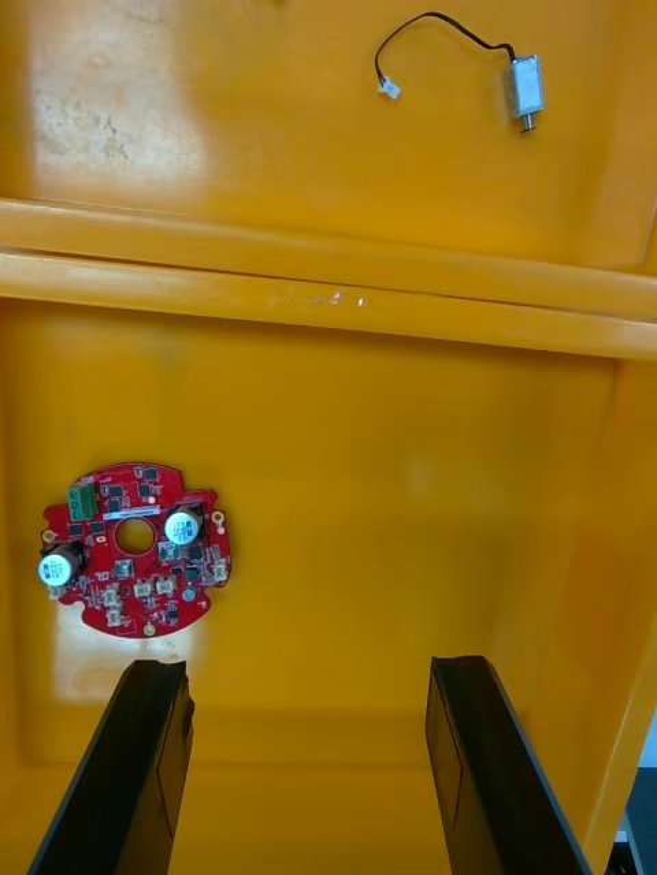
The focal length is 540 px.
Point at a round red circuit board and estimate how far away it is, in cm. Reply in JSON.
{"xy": [133, 551], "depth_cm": 27.0}
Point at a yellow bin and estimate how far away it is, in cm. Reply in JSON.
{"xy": [396, 465], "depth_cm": 27.6}
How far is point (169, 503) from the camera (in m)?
0.266
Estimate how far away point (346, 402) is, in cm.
26.5
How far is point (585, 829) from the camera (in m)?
0.273
